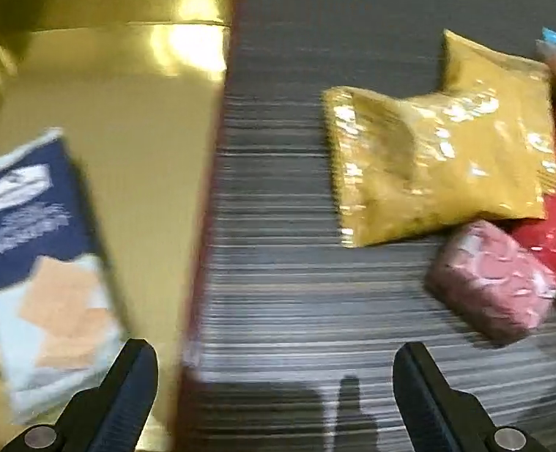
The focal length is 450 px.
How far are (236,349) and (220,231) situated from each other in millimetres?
50

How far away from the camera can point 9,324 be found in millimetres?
146

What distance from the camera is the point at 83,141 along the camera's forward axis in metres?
0.198

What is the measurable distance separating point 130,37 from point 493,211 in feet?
0.666

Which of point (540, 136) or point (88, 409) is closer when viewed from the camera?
point (88, 409)

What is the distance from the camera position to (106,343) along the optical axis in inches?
5.83

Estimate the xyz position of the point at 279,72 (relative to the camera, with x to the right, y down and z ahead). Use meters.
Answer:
(0.001, -0.079, 0.223)

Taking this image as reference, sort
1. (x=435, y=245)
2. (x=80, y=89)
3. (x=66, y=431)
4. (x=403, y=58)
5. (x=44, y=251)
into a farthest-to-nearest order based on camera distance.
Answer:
(x=403, y=58)
(x=80, y=89)
(x=435, y=245)
(x=44, y=251)
(x=66, y=431)

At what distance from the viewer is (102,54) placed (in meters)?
0.219

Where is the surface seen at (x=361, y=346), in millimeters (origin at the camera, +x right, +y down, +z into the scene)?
(33, 47, 172)

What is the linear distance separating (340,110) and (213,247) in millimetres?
82

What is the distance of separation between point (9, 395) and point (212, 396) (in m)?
0.078

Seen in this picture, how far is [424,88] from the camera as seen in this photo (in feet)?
0.737

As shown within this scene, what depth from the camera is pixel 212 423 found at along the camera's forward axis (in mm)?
157

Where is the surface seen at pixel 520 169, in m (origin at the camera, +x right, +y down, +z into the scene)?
(0.107, -0.025, 0.178)

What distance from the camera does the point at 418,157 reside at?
0.179 metres

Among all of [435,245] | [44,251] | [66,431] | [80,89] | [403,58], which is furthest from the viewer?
[403,58]

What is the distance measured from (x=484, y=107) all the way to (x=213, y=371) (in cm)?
16.0

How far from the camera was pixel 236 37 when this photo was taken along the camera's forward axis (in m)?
0.232

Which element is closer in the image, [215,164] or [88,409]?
[88,409]

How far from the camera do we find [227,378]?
164 millimetres

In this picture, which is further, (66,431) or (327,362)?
(327,362)
